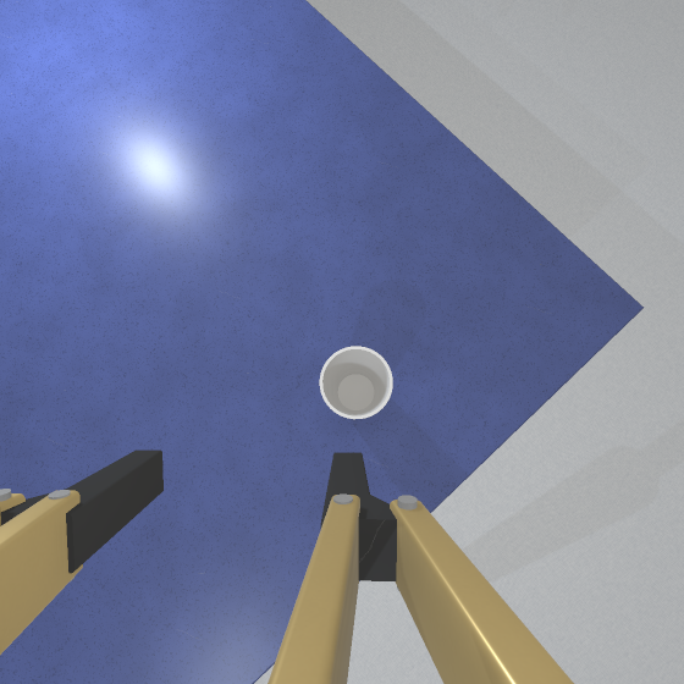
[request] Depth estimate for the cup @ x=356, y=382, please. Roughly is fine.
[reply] 0.52 metres
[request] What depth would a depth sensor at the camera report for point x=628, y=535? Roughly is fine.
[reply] 1.13 metres
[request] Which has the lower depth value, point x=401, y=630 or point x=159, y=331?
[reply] point x=159, y=331
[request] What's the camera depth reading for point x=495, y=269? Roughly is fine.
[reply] 0.54 metres
